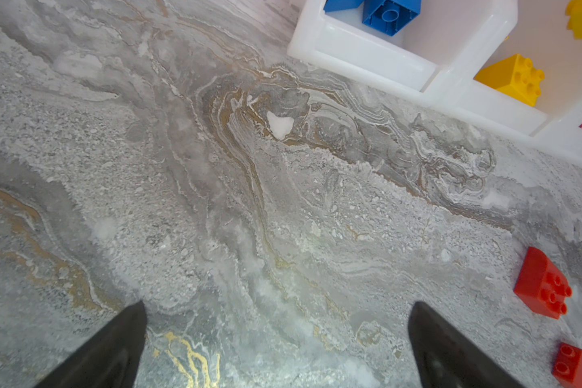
On which side of the yellow lego @ (513,76) does the gripper appear in the picture, right or left? Format: JSON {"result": "left"}
Which horizontal direction in the frame leads the blue lego @ (391,5) to the red lego @ (543,288)? Format: JSON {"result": "right"}
For the yellow lego @ (513,76) to reach the red lego @ (543,288), which vertical direction in the image does it need to move? Format: JSON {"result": "down"}
would the gripper's fingertips end up beyond the yellow lego @ (513,76) after going 0.4 m forward? Format: JSON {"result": true}
